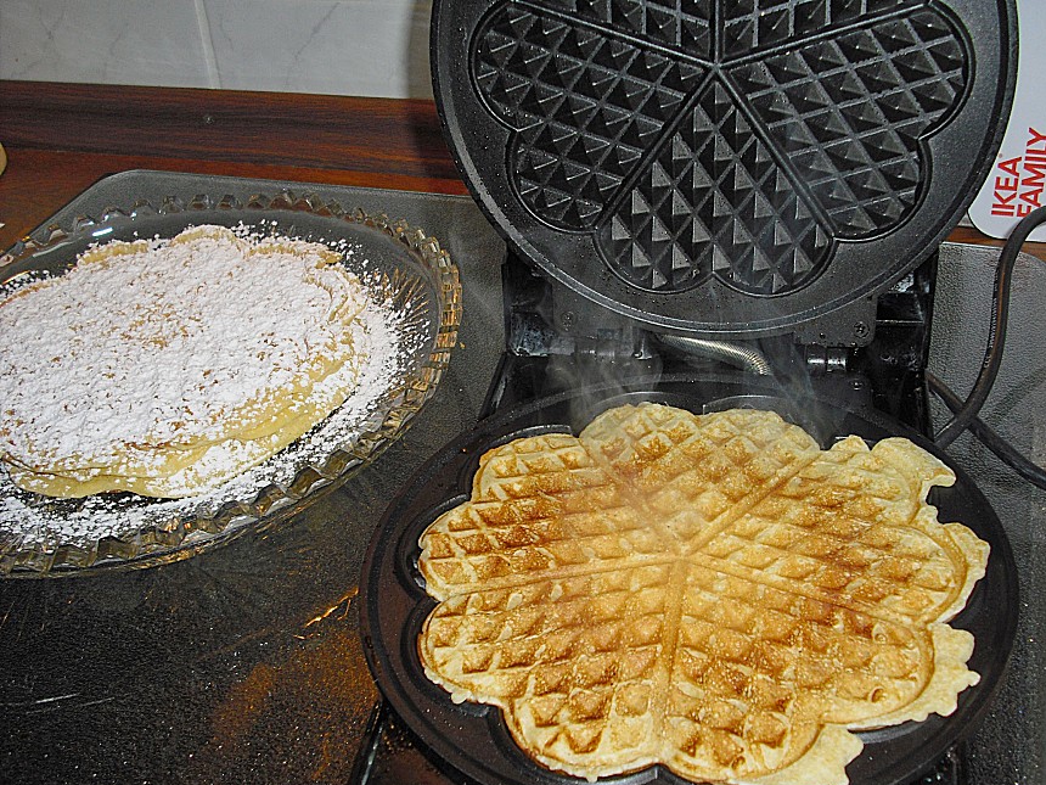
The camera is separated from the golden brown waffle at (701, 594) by 0.537 m.
